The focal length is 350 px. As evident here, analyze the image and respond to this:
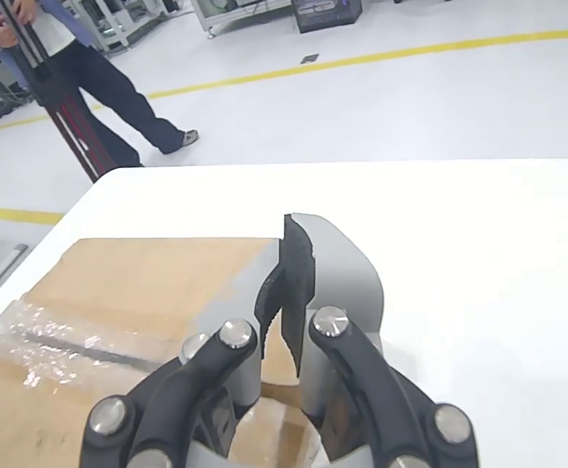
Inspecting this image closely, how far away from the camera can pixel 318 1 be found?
2.471m

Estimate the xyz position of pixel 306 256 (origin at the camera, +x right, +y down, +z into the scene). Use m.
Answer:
(0.006, 0.008, 0.105)

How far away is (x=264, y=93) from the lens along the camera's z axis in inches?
87.57

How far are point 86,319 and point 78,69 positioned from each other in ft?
5.891

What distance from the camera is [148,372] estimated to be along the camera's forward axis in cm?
22.9

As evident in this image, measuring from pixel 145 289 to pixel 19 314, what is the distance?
0.485ft

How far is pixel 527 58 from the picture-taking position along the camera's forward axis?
1.570m

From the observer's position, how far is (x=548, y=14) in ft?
5.722

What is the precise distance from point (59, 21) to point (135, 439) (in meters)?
1.924

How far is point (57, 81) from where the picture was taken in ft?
4.923

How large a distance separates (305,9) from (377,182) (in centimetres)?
255.4

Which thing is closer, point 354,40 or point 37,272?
point 37,272

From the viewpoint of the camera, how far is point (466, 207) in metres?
0.430

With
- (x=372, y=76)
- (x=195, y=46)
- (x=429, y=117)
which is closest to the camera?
(x=429, y=117)

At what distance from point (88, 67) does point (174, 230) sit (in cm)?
151.8

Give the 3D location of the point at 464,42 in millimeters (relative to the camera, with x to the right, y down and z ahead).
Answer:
(960, -1029, 1835)

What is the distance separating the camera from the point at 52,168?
8.675ft

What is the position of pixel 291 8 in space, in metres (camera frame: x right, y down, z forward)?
(0.047, -2.012, 3.112)

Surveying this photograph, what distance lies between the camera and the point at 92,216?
2.458 ft

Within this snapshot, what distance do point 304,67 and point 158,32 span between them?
10.028ft

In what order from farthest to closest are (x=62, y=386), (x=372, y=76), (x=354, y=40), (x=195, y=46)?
1. (x=195, y=46)
2. (x=354, y=40)
3. (x=372, y=76)
4. (x=62, y=386)

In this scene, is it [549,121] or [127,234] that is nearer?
[127,234]

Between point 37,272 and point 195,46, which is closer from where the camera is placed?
point 37,272
